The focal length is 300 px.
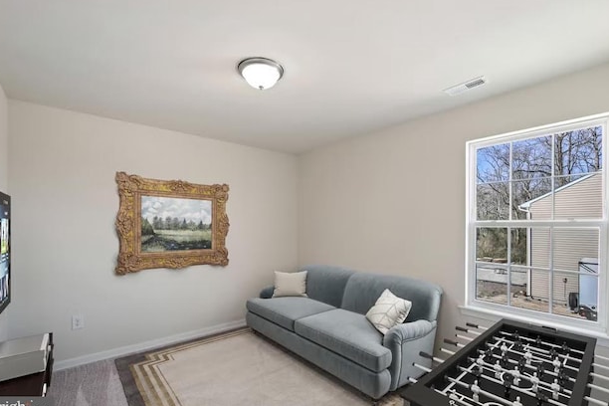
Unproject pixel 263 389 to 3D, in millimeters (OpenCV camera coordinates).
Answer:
(-348, 1568, 2488)

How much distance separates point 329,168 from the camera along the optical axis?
419 centimetres

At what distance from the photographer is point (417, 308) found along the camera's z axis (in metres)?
2.77

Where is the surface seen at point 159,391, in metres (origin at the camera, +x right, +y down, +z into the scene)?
(-1.19, 1.55, 2.43)

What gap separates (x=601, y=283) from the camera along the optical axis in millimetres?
2089

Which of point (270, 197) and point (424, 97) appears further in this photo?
point (270, 197)

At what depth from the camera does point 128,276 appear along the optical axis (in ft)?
10.6

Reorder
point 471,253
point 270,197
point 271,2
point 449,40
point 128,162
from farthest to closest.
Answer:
1. point 270,197
2. point 128,162
3. point 471,253
4. point 449,40
5. point 271,2

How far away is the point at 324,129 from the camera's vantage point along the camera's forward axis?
353 centimetres

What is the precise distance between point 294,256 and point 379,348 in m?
2.53

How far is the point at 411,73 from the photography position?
218cm

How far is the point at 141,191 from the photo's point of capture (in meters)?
3.31

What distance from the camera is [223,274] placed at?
391 cm

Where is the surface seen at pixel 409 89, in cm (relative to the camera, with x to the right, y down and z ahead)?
(85, -93, 245)

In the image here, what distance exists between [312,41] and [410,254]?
7.52 ft

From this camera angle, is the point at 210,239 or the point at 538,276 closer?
the point at 538,276

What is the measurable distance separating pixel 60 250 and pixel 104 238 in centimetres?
37

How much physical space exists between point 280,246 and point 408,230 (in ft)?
6.67

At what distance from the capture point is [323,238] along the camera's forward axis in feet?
13.9

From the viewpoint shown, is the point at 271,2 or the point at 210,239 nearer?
the point at 271,2

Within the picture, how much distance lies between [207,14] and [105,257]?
8.77 ft

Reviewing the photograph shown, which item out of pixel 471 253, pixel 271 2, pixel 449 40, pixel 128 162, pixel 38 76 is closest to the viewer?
pixel 271 2

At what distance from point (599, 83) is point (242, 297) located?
13.4 ft
